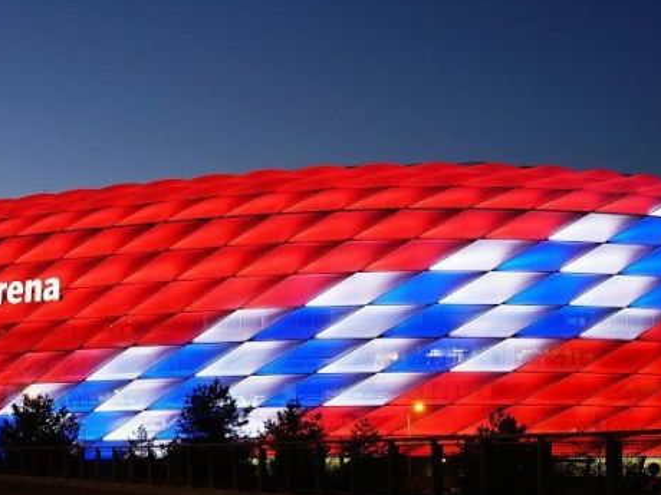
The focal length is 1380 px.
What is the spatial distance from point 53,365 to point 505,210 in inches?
839

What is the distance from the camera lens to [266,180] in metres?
63.9

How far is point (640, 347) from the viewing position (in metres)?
58.0

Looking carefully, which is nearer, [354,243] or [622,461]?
[622,461]

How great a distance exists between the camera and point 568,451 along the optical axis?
16.6 meters

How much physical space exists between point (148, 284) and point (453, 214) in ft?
45.3

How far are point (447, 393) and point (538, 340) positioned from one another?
14.7 ft

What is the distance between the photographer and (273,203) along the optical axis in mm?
60860

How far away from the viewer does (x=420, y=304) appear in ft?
188

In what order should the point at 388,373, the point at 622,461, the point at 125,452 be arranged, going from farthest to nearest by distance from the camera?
the point at 388,373, the point at 125,452, the point at 622,461

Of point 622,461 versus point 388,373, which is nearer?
point 622,461

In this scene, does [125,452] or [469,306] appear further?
[469,306]

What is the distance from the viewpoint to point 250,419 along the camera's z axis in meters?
57.2

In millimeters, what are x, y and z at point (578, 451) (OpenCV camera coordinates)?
(2949, 2429, 16472)

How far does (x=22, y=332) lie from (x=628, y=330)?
2736cm

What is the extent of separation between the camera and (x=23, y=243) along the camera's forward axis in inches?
2567

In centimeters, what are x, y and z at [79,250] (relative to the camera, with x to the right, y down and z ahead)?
(-1160, 13, 6329)

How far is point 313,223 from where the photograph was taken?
2344 inches

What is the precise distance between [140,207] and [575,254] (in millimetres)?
20044

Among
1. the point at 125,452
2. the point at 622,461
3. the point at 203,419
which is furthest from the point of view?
the point at 203,419

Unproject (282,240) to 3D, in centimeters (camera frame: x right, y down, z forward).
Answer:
(-208, -31, 5943)

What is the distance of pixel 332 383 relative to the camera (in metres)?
57.0

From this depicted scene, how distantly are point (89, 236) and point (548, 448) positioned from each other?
4875cm
